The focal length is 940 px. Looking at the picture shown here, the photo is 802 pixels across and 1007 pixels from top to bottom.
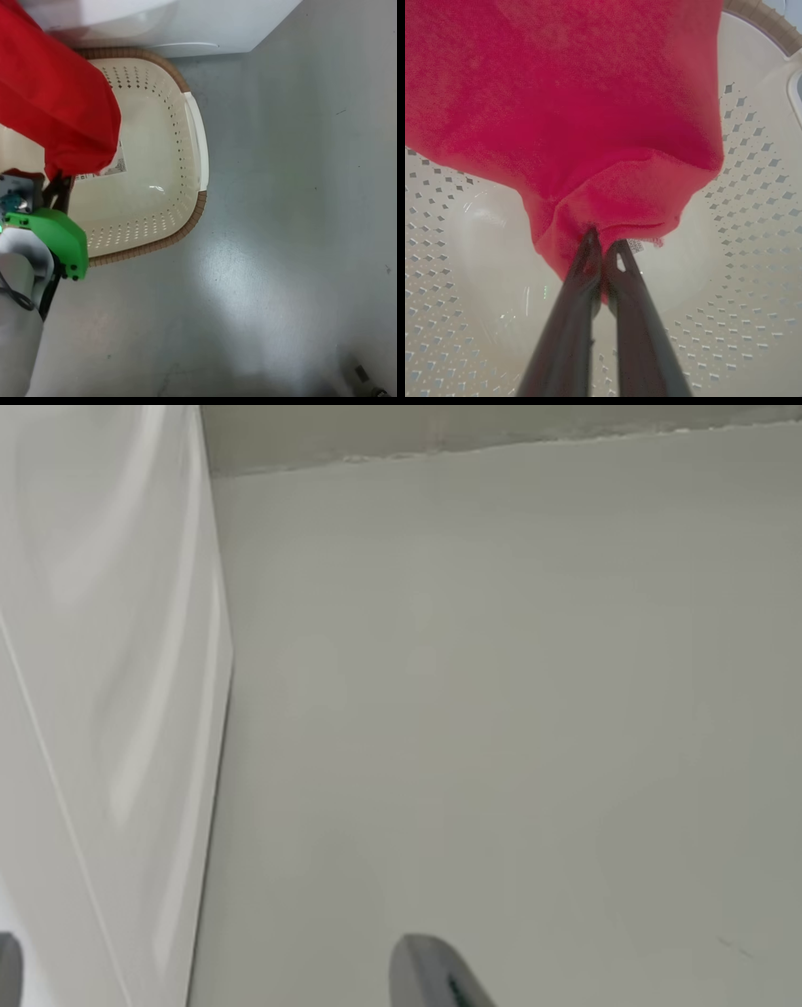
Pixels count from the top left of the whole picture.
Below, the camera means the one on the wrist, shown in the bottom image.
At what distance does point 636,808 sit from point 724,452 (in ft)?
1.615

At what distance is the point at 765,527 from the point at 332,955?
0.555 meters

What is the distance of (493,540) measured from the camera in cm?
87.9

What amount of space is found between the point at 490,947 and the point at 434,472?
0.585 metres

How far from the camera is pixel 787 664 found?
2.396 feet

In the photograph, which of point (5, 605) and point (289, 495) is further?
point (289, 495)

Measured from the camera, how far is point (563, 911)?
1.796 ft

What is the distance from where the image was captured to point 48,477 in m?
0.295

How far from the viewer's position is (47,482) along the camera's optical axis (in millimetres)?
295

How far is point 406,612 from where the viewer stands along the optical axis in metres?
0.795

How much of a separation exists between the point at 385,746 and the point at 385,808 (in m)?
0.062

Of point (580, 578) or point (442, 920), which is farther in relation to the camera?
point (580, 578)

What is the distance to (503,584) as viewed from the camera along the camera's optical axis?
0.823 meters

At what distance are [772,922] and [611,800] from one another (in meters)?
0.118

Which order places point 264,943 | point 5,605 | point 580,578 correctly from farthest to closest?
point 580,578 > point 264,943 > point 5,605

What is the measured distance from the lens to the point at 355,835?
0.596 metres

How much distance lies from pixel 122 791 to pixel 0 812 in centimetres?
12.5

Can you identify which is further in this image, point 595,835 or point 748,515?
point 748,515

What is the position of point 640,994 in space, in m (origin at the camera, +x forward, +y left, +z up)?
(0.504, -0.122, -0.149)

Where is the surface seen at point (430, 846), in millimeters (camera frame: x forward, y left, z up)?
(589, -17, -86)

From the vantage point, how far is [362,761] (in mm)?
650

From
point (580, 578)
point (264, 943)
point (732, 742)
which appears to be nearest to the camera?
point (264, 943)

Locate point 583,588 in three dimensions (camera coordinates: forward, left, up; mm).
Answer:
(814, -135, 87)
